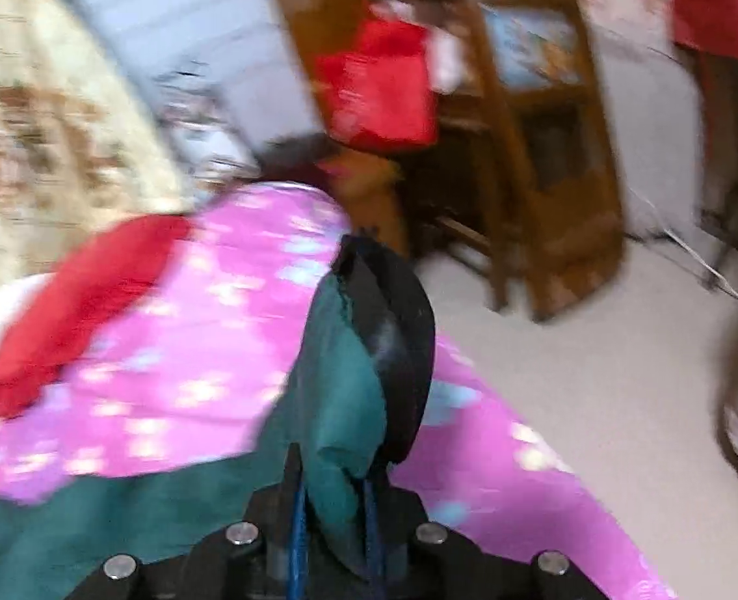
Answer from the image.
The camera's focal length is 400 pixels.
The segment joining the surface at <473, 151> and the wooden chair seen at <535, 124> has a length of 15.2 centimetres.
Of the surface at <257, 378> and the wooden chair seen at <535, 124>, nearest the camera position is the surface at <257, 378>.
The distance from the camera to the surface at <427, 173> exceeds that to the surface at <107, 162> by 44.2 centimetres.
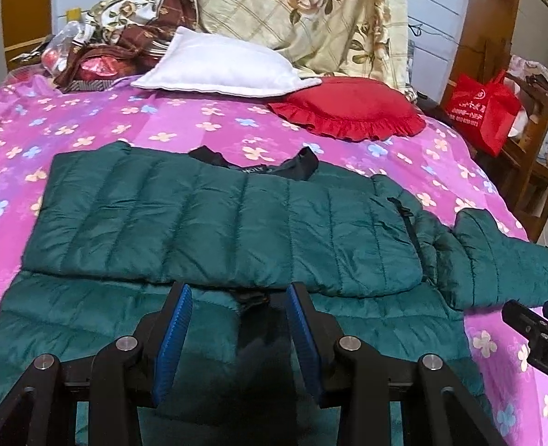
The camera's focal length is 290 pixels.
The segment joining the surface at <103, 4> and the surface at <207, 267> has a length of 99.4 centimetres.
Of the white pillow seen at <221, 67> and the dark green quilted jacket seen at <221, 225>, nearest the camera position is the dark green quilted jacket.
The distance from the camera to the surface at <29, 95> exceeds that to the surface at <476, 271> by 28.0 centimetres.
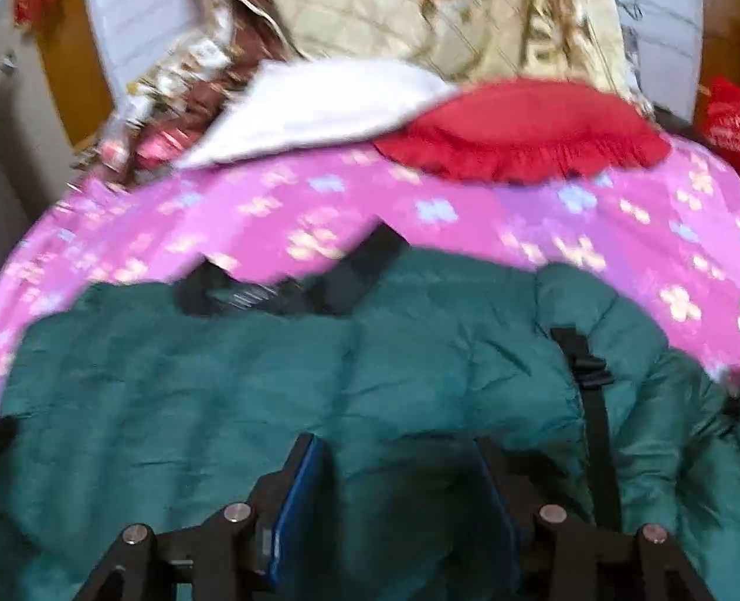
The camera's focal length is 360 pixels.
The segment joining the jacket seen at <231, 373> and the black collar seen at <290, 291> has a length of 7.5 centimetres.
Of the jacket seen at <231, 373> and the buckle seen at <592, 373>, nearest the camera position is the buckle.
